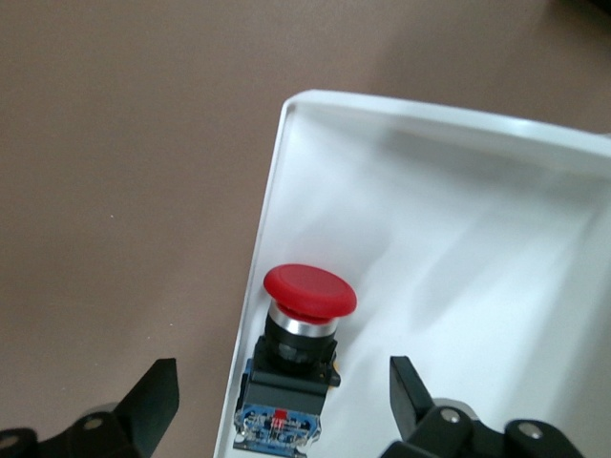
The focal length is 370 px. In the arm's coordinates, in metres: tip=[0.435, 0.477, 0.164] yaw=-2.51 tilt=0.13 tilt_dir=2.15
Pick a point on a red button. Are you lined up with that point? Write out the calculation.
Red button: pixel (306, 290)
Spot straight below the gripper: (285, 341)
Offset right in the image: about 0.011 m
Offset up in the image: about 0.023 m
Image right, in the arm's axes = (cos(yaw), sin(yaw)) = (cos(-2.51), sin(-2.51)) = (-0.807, -0.590)
Image up, in the arm's axes = (-sin(yaw), cos(yaw)) = (0.590, -0.807)
Move = offset right * image right + offset up * image up = 0.011 * (-0.807, -0.590) + 0.023 * (0.590, -0.807) = (0.005, -0.025) m
New position = tip + move = (0.435, 0.477) + (0.005, -0.025) = (0.440, 0.452) m
Distance to move = sqrt(0.005^2 + (-0.025)^2) = 0.025 m
Lined up (within 0.02 m)? 0.025 >= 0.02, so no
